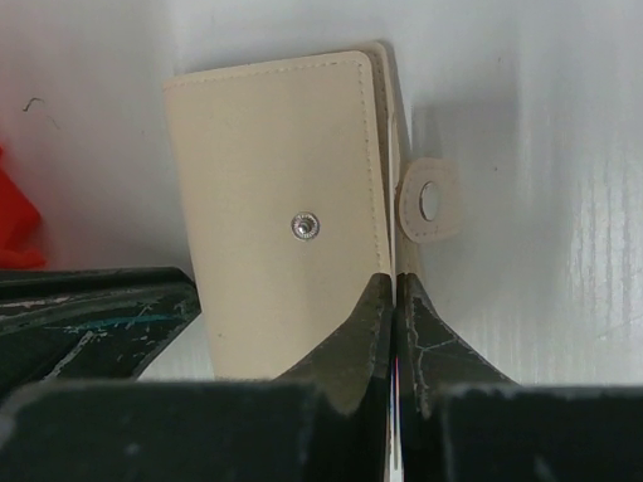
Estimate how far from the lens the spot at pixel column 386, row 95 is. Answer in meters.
Approx. 0.158m.
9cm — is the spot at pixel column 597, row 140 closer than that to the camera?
No.
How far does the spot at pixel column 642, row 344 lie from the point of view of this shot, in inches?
Approx. 6.2in.
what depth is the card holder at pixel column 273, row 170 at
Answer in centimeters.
Approx. 16.6cm.
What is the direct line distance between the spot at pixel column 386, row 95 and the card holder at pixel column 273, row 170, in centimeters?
Approx. 4.1cm.
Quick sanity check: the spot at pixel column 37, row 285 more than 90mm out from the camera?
Yes.
